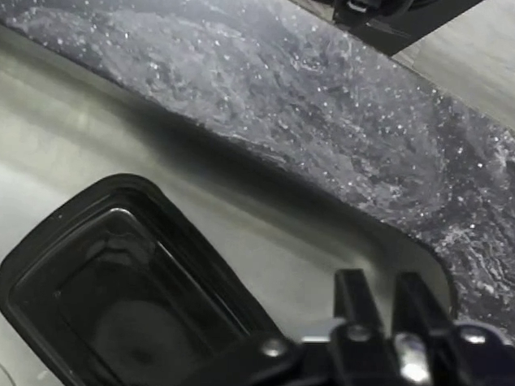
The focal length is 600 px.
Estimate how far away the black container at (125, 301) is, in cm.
45.4
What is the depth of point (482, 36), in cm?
131.5
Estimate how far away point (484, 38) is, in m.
1.31
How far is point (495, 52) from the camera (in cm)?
132.1
